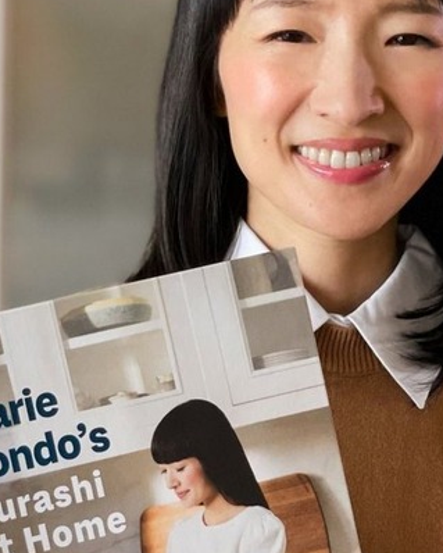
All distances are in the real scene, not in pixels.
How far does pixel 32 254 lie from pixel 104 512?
1.03m

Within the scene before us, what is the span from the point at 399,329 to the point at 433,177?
120 mm

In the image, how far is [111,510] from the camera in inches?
29.9

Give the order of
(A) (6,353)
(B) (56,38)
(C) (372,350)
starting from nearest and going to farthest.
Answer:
1. (A) (6,353)
2. (C) (372,350)
3. (B) (56,38)

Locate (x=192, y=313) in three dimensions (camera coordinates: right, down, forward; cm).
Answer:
(-2, 2, 77)

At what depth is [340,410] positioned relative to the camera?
0.96 metres

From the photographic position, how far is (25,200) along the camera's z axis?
175cm

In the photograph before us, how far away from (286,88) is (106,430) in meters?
0.25

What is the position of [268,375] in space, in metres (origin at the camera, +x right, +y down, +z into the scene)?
(0.03, 0.05, 0.78)

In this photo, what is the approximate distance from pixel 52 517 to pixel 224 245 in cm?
32

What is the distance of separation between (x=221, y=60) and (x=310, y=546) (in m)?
0.32

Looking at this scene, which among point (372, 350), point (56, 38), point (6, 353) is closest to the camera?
point (6, 353)

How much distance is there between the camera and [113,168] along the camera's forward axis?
1777 mm

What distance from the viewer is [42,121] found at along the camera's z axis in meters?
1.75

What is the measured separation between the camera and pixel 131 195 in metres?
1.79

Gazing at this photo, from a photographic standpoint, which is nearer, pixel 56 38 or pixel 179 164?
pixel 179 164

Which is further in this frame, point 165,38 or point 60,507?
point 165,38

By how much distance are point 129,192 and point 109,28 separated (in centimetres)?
20

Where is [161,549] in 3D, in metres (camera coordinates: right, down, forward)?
(-0.03, 0.14, 0.76)

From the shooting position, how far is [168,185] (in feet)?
3.31

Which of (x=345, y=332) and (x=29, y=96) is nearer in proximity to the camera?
(x=345, y=332)

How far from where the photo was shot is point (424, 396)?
3.18 feet

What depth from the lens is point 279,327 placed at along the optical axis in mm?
785
